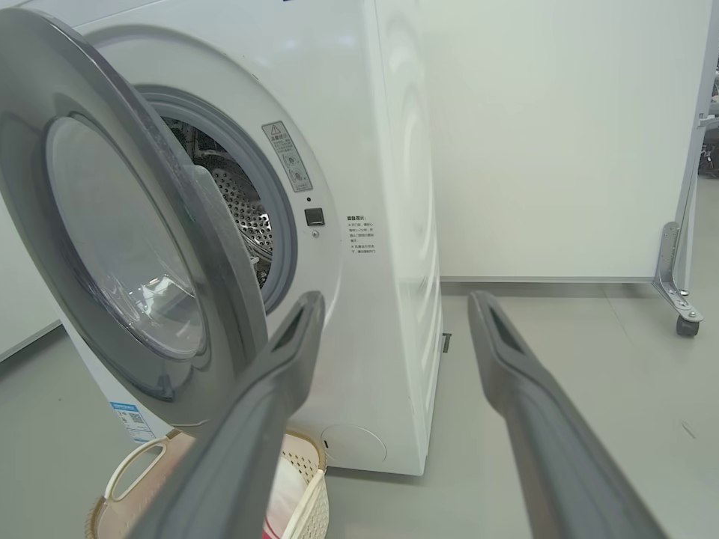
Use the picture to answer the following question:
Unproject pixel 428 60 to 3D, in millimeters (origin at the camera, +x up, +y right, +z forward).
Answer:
(469, 154, 847)

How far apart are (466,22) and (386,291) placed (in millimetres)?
672

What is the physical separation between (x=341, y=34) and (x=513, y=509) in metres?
0.655

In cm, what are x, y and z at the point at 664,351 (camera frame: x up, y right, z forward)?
(-18.0, 67.6, 75.2)

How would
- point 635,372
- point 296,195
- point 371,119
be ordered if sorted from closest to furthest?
point 371,119 < point 296,195 < point 635,372

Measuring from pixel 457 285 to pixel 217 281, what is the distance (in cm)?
94.2

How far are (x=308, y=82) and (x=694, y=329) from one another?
0.949 meters

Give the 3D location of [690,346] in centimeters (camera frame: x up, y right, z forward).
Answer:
(-17.0, 73.5, 74.7)

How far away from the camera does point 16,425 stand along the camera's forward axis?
36.13 inches

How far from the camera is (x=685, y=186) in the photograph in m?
0.776

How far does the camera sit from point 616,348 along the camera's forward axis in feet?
2.600

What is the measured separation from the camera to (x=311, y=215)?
1.515 ft

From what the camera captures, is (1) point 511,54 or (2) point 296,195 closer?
(2) point 296,195

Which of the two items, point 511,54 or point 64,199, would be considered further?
point 511,54

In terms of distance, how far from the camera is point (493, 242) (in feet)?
3.230

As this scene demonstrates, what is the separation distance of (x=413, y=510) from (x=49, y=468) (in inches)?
30.43

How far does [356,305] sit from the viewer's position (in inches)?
18.67

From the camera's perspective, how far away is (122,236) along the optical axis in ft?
1.817

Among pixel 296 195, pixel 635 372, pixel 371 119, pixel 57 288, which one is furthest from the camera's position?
pixel 635 372

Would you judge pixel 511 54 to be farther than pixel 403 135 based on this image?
Yes

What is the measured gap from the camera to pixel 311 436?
0.544 meters

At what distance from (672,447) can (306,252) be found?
67.2cm

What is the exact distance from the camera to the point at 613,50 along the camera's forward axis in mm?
731
